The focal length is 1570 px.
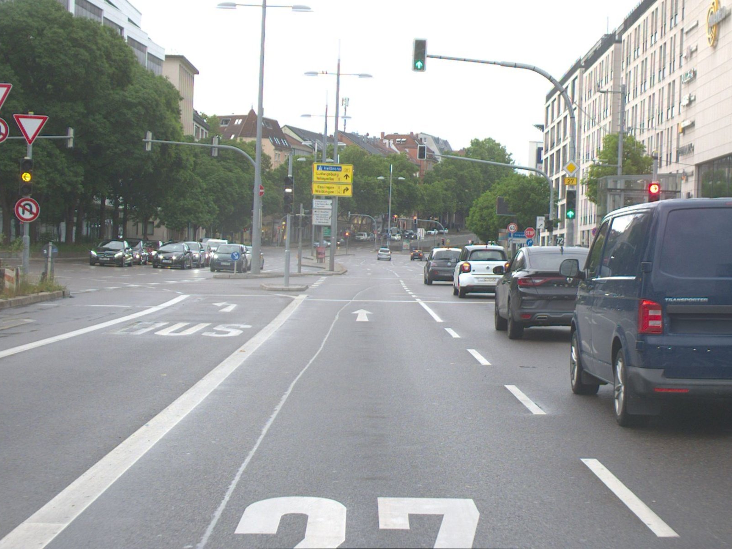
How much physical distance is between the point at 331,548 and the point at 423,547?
48cm

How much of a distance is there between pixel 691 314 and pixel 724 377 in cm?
55

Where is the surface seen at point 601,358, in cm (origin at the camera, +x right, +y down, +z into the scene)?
(234, 83, 1555)

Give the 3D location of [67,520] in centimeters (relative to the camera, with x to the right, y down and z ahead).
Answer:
(-167, 137, 879)

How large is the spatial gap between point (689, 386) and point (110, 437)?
4643 millimetres

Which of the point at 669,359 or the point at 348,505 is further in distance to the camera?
the point at 669,359

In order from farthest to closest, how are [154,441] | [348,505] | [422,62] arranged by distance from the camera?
[422,62], [154,441], [348,505]

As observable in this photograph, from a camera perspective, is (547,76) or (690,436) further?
(547,76)

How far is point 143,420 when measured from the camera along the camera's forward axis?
13.7 metres

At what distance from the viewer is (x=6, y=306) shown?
108 ft

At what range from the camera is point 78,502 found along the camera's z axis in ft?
30.9

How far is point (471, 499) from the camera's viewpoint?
9655 mm

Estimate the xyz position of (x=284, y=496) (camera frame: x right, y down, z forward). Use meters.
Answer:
(-0.50, 1.36, 9.70)

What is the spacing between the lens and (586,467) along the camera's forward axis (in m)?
11.3

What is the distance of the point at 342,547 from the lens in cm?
805

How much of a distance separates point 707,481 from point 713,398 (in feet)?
6.56

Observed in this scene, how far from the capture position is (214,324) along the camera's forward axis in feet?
101

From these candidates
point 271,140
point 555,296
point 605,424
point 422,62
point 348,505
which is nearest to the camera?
point 348,505

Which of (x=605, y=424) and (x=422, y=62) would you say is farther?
(x=422, y=62)

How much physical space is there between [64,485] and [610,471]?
3719 mm

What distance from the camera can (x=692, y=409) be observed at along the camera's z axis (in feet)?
40.8

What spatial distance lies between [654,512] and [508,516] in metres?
0.89

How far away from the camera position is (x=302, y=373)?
1953 centimetres
